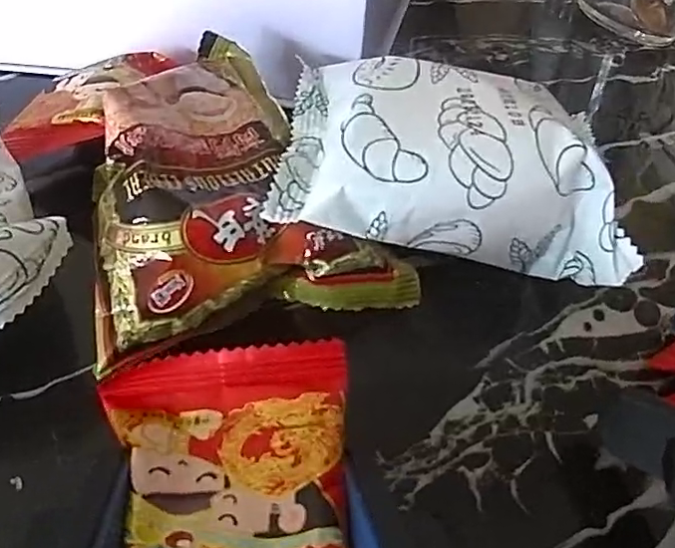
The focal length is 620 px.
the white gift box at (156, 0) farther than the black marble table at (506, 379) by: 57 millimetres
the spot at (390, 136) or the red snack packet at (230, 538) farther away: the spot at (390, 136)
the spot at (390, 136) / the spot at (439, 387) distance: 62 millimetres
